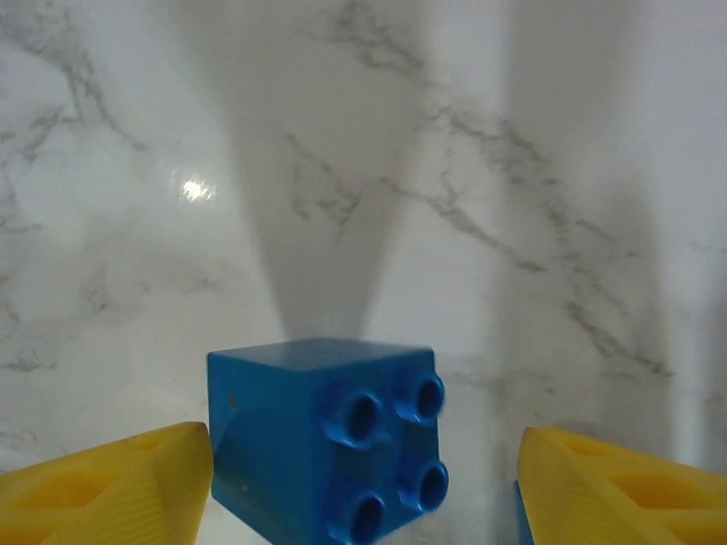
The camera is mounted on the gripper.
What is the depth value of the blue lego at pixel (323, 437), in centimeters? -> 7.1 cm.
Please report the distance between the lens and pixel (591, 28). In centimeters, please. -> 11.1 cm.
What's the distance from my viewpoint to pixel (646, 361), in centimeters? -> 10.8 cm.
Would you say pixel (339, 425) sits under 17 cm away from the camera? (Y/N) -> Y.
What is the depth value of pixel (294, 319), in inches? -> 4.7 in.
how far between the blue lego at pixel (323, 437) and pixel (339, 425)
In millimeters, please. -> 3 mm.
